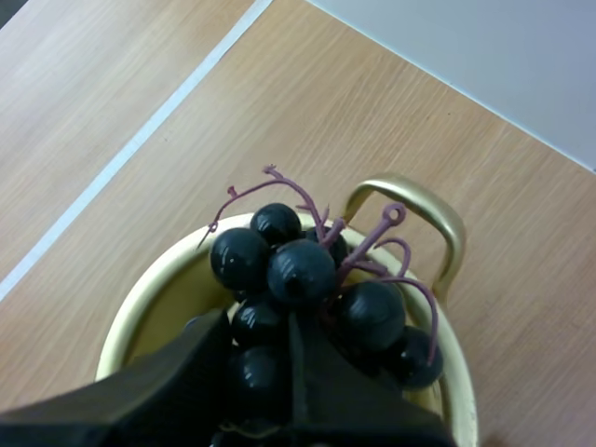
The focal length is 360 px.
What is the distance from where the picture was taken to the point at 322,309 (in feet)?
0.388

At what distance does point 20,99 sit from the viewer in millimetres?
327

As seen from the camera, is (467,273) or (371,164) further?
(371,164)

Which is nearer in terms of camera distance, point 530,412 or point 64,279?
point 530,412

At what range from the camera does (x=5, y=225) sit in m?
0.296

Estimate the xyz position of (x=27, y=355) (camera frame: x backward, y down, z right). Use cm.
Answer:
(-26.2, 9.4, -20.0)

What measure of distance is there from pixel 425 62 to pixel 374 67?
0.034 metres

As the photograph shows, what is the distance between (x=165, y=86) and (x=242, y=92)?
70 millimetres

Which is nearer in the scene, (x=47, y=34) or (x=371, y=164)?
(x=371, y=164)

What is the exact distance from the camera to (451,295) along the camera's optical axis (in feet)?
0.682

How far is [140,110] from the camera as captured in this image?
292 millimetres

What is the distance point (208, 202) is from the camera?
0.258 m

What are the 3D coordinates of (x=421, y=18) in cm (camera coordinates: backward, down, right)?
(-25.2, -14.7, 8.5)

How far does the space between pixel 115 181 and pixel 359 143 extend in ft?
0.621

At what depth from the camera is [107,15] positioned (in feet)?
1.074

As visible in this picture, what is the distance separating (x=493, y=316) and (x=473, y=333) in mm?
15

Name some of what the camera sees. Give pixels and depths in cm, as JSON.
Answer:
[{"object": "grapes", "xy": [298, 274], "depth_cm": 10.8}]

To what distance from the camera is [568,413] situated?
0.182m
